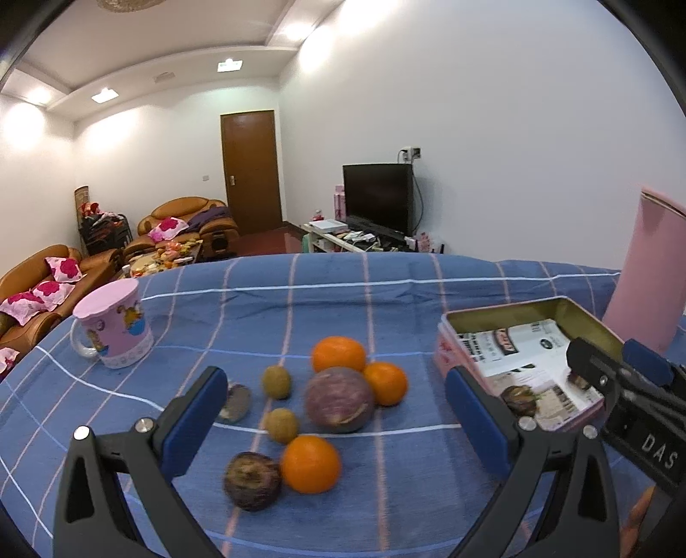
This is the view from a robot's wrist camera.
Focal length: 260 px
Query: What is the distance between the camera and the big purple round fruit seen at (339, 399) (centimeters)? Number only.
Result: 16.1
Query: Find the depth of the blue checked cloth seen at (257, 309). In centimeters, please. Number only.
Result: 30.7
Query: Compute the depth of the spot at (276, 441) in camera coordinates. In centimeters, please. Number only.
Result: 16.4
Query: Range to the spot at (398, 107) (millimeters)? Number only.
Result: 1426
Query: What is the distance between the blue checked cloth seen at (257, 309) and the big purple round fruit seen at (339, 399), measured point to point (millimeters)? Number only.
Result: 181
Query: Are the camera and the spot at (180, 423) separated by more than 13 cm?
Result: no
